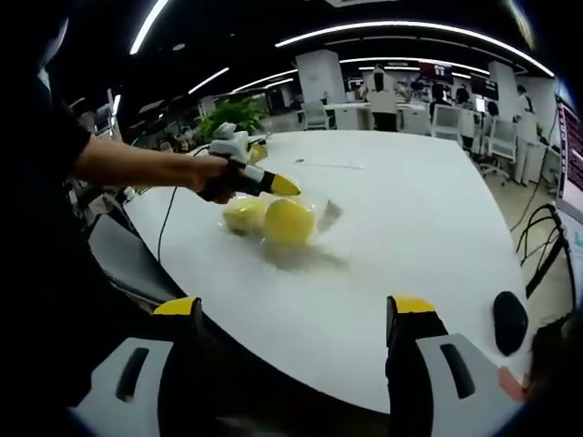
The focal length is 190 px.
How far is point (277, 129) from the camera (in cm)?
497.7
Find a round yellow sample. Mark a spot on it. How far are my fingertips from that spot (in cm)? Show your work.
Where the fingertips would meet: at (308, 294), depth ≈ 12.8 cm
Round yellow sample: at (288, 227), depth ≈ 32.0 cm
Ahead = object depth - fingertip depth = 32.0 - 12.8 = 19.2 cm
Right of the fingertips ≈ -1.9 cm
Down from the fingertips ≈ -3.7 cm
Total distance = √(ahead² + right² + down²) = √(19.2² + (-1.9)² + (-3.7)²) = 19.6 cm
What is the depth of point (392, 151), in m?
0.666
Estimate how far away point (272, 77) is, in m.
4.643
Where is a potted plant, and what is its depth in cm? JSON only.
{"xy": [243, 113], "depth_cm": 84.9}
